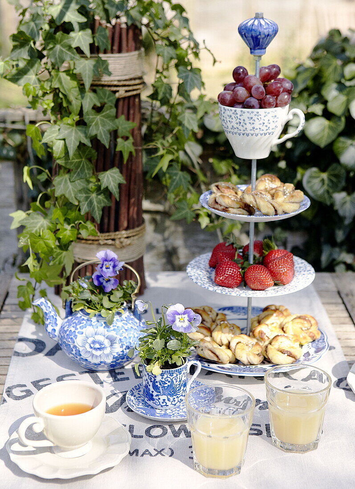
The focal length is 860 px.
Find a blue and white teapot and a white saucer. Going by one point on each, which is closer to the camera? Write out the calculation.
Blue and white teapot: at (95, 332), depth ≈ 129.7 cm
White saucer: at (79, 466), depth ≈ 110.0 cm
Comparison: 110.0 < 129.7
Answer: white saucer
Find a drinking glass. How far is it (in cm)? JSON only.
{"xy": [218, 428], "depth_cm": 109.8}
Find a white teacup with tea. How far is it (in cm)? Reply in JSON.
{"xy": [66, 417], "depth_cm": 107.3}
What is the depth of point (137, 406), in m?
1.227
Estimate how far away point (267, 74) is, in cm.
127.1
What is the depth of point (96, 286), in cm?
133.9
